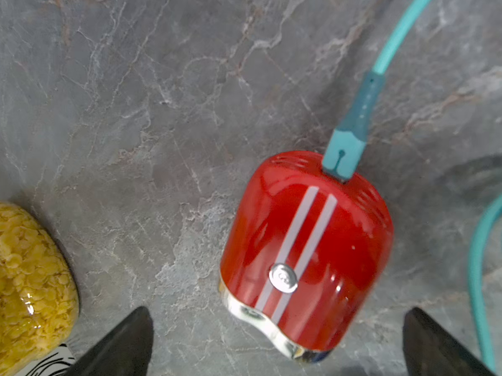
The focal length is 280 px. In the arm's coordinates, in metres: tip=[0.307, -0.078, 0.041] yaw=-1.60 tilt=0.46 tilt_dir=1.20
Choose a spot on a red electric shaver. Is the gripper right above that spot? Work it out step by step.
Red electric shaver: pixel (303, 256)
Spot straight below the gripper: (282, 310)
Offset right in the image ≈ 0.006 m
Offset up in the image ≈ 0.021 m
Image right, in the arm's axes = (cos(yaw), sin(yaw)) = (cos(-1.60), sin(-1.60)) = (-0.029, -1.000)
Image up, in the arm's axes = (-sin(yaw), cos(yaw)) = (1.000, -0.029)
Move = offset right * image right + offset up * image up = 0.006 * (-0.029, -1.000) + 0.021 * (1.000, -0.029) = (0.021, -0.007) m
Target = tip + move = (0.307, -0.078) + (0.021, -0.007) = (0.328, -0.085) m
Distance to move = sqrt(0.021^2 + (-0.007)^2) = 0.022 m
Lined up (within 0.02 m)? 0.022 >= 0.02, so no
